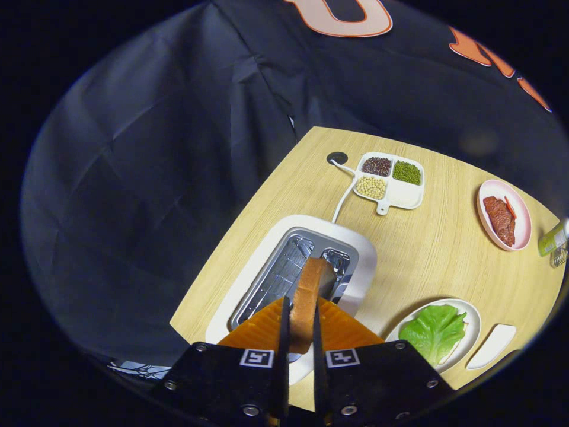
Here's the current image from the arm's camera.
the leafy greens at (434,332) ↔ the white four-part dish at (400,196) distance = 12 inches.
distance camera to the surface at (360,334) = 3 inches.
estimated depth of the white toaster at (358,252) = 7 inches.
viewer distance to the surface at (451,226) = 11 inches.
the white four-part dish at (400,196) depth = 14 inches.
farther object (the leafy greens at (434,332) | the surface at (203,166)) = The surface at (203,166).
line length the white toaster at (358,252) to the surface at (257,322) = 5 inches.
